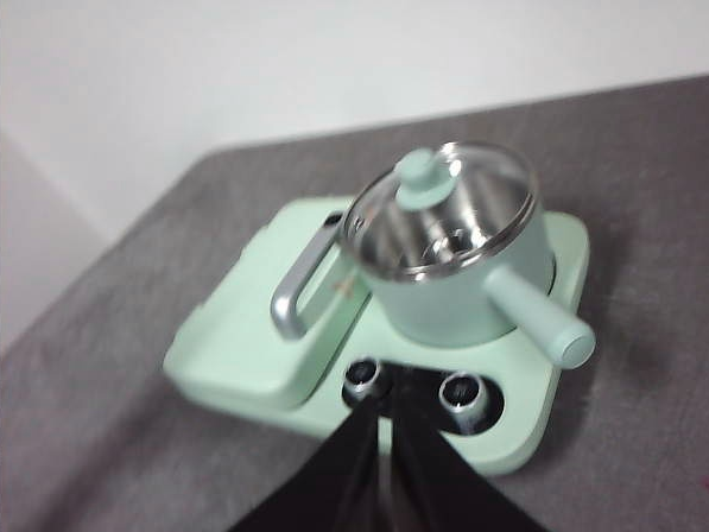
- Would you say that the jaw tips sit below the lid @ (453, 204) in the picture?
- yes
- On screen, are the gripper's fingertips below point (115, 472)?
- no
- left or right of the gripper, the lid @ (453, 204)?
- right
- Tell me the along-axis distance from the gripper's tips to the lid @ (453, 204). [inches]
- 12.5 in
